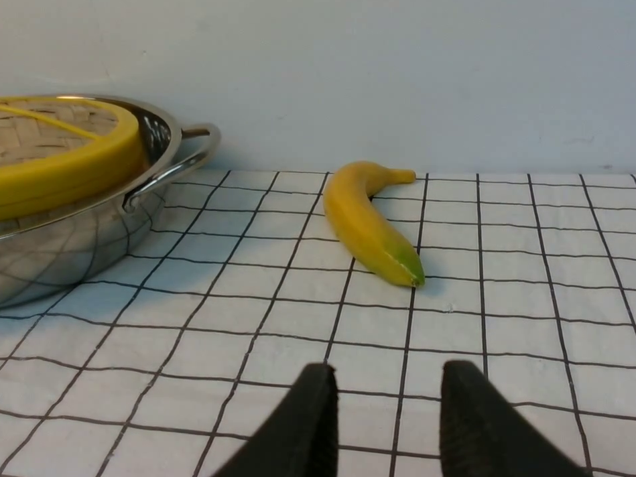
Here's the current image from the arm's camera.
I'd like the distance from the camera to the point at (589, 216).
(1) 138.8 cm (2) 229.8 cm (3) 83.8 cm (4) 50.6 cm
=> (4) 50.6 cm
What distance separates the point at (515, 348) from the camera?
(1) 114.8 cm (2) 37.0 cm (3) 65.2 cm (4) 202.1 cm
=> (2) 37.0 cm
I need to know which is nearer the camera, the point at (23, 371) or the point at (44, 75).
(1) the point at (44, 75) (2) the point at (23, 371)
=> (2) the point at (23, 371)
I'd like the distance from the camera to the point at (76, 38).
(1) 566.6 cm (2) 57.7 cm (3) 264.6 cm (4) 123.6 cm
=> (2) 57.7 cm
